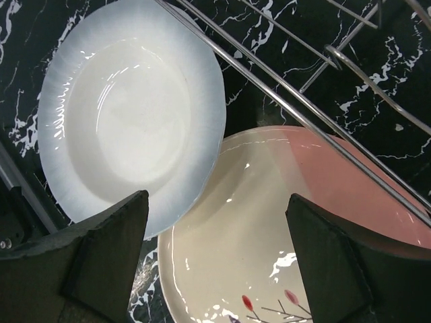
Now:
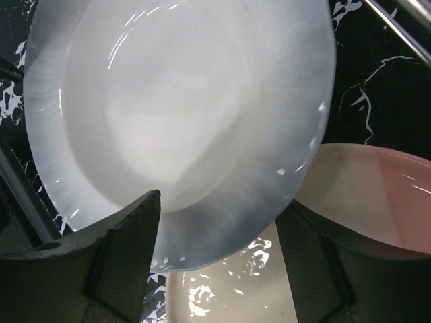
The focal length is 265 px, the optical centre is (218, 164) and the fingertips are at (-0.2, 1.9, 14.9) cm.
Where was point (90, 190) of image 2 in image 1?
[87, 193]
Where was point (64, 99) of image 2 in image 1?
[66, 130]
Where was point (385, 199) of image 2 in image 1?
[296, 161]
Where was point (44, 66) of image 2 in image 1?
[52, 108]
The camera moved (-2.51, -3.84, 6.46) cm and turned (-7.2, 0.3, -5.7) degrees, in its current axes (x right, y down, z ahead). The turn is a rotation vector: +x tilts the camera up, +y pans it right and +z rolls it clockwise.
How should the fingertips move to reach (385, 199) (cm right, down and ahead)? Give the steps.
Same point in image 1: (296, 161)
Lens distortion: small
With the camera's turn undone = (296, 161) rotated by (7.2, -0.3, 5.7) degrees = (297, 135)
Parallax in x = 297 − 385 = -88 px
Pixels from centre = 297 − 218 = 79 px
Depth = (focal length × move right − pixels from centre × move ahead) ÷ parallax = (265 × (-2.51) − 79 × 6.46) ÷ (-88) = (-665.15 − 510.34) ÷ (-88) = -1175.49 ÷ (-88) = 13.4 cm
Right of the camera ≈ 8.6 cm
Down from the camera ≈ 1.8 cm
Offset = (right, down, depth) − fingertips = (8.6, 1.8, 13.4) − (-0.2, 1.9, 14.9) = (8.8, -0.1, -1.5) cm
Between the fingers? no
